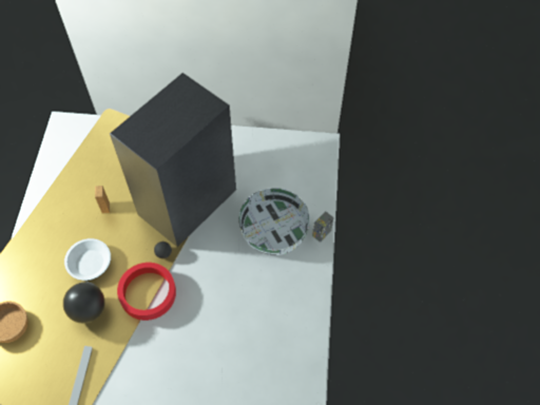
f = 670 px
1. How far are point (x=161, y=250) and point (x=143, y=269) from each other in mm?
44mm
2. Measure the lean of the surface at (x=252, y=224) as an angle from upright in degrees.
90 deg
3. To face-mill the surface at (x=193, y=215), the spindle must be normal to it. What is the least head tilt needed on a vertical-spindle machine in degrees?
90 deg
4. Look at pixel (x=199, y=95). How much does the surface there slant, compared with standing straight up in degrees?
90 deg
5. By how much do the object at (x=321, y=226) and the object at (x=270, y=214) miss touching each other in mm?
7mm
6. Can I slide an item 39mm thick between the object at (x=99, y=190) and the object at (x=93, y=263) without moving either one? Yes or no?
yes
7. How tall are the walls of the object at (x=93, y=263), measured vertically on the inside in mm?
15mm
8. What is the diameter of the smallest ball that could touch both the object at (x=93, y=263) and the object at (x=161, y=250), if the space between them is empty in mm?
74mm
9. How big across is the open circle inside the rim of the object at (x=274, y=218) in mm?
122mm
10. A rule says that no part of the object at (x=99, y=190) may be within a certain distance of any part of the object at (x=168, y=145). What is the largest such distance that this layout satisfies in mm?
52mm
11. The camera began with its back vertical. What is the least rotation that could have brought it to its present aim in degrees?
60 deg
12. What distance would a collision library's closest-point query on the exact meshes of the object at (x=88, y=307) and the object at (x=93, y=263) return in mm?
15mm
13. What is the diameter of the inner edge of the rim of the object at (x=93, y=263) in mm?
71mm
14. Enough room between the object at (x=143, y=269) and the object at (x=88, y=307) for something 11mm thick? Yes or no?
yes
